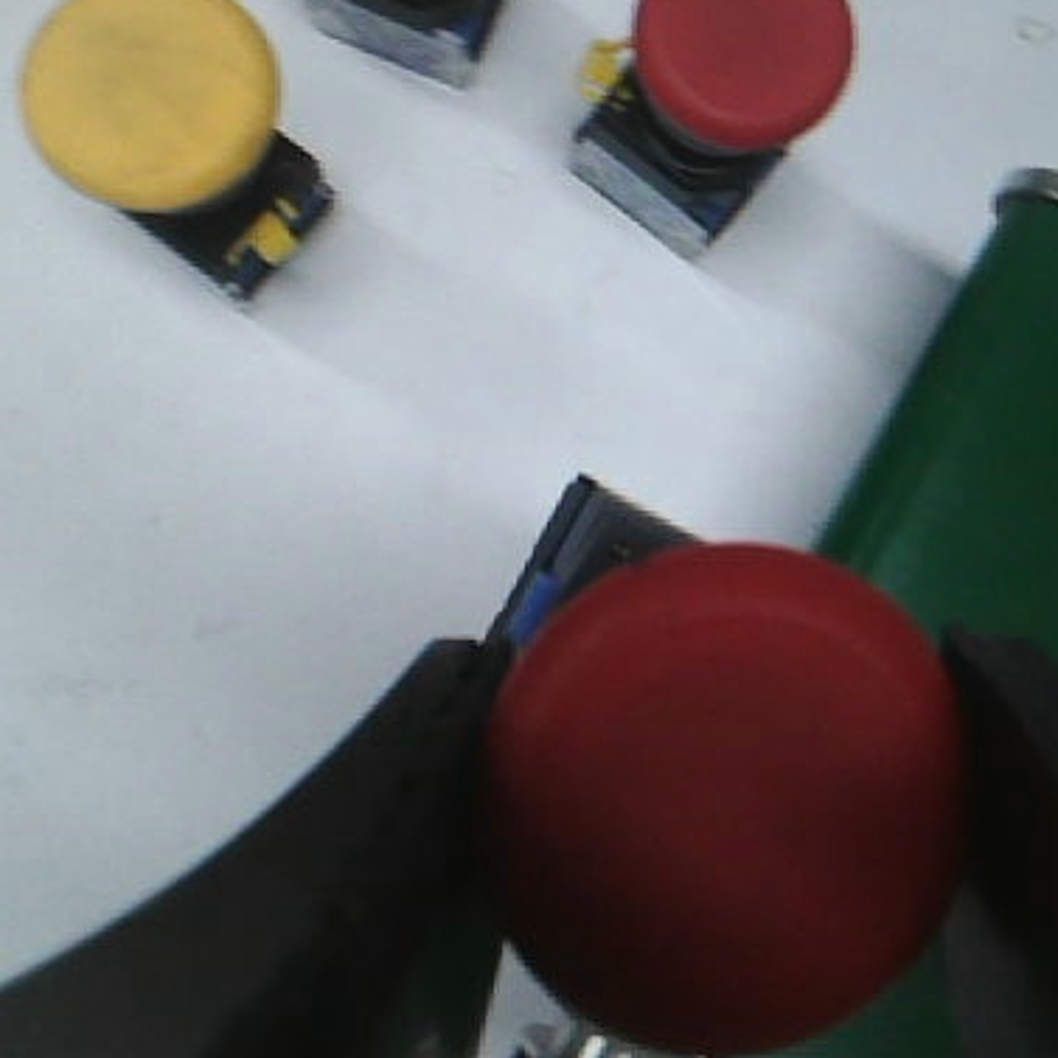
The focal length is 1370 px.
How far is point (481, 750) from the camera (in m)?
0.108
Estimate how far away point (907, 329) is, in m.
0.306
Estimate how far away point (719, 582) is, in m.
0.107
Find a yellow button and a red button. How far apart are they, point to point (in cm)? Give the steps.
Yellow button: pixel (150, 71), depth ≈ 21.4 cm
Red button: pixel (745, 21), depth ≈ 22.9 cm
Difference in the image plane ≈ 9.3 cm
Depth difference = 22.9 - 21.4 = 1.5 cm
Distance = sqrt(difference in the image plane^2 + depth difference^2) = sqrt(9.3^2 + 1.5^2) = 9.4 cm
